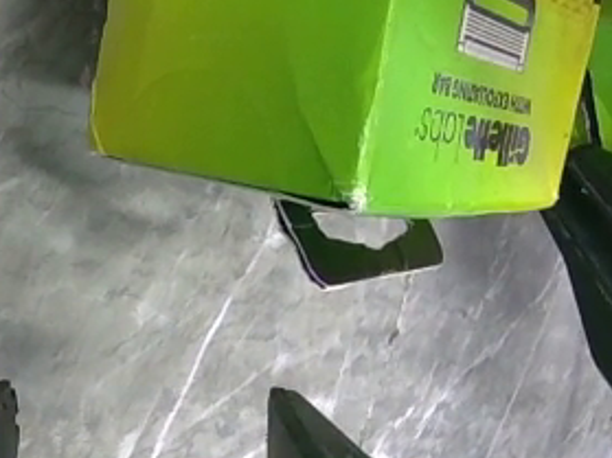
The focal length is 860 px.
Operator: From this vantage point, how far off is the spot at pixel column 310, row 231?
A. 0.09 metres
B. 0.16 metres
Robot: B
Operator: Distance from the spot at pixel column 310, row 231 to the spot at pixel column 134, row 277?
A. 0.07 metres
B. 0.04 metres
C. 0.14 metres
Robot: A
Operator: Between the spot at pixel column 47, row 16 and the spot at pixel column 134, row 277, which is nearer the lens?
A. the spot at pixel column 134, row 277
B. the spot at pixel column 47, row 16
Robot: B
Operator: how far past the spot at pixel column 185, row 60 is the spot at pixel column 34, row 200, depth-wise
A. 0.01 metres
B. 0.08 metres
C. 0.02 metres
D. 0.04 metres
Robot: D
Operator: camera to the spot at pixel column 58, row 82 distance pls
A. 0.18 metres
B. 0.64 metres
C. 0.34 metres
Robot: A
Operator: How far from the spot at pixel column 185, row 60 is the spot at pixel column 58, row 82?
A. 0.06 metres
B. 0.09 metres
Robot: A
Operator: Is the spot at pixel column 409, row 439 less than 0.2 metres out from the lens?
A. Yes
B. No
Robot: B
